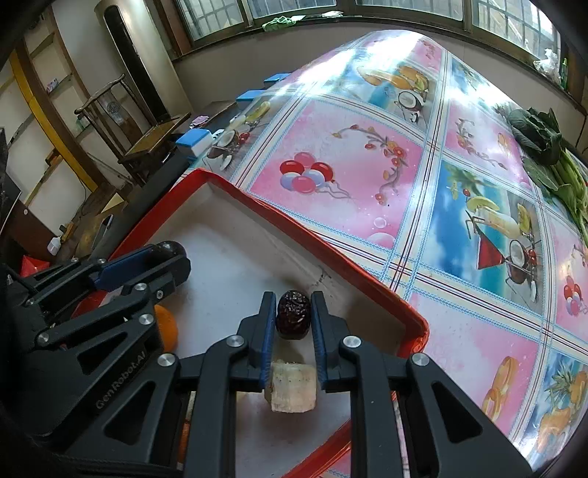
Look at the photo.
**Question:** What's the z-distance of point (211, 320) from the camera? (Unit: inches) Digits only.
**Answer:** 5.4

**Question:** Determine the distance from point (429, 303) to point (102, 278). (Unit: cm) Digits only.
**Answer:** 20.5

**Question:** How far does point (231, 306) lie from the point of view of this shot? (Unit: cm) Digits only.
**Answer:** 14.0

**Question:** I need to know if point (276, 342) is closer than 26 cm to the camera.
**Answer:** yep

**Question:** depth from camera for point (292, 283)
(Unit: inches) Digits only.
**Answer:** 5.5

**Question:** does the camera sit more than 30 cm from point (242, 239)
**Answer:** nope

